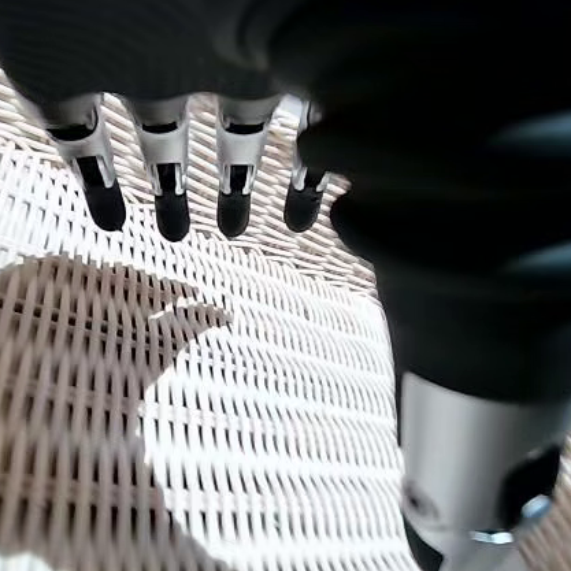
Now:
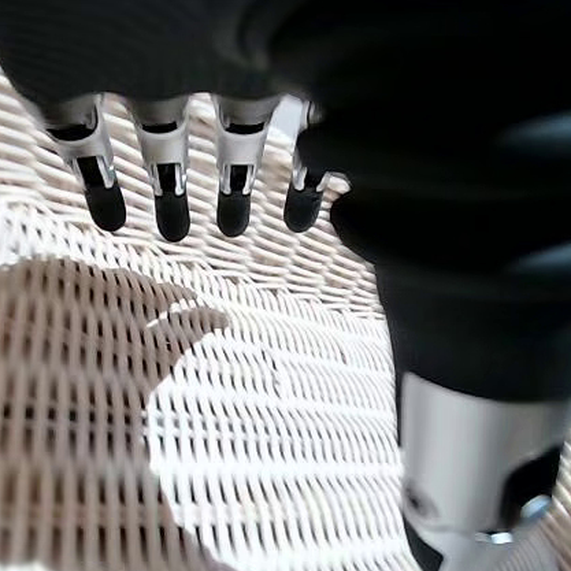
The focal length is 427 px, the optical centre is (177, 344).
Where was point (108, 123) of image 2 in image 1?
hidden
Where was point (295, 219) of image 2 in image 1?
on the gripper
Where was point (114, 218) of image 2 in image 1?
on the gripper
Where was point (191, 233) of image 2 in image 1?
hidden
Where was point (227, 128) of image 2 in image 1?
on the gripper
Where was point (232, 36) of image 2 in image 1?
on the gripper
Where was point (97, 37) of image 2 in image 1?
on the gripper
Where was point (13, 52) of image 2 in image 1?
on the gripper
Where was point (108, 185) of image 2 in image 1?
on the gripper
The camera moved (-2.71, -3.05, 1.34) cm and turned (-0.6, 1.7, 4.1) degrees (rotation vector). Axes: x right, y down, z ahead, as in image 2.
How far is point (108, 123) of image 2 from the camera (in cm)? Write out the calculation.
In image 1: hidden, so can't triangulate
Depth ≈ 16.8 cm
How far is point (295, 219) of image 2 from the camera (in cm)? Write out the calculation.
In image 1: it moves with the camera, so can't triangulate
Depth ≈ 15.5 cm
